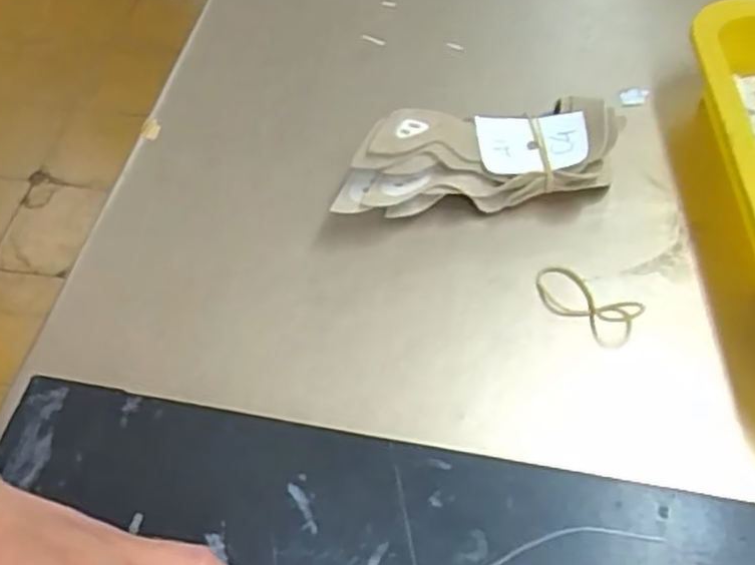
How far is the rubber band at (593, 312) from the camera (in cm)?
35.0
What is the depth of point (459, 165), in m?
0.36
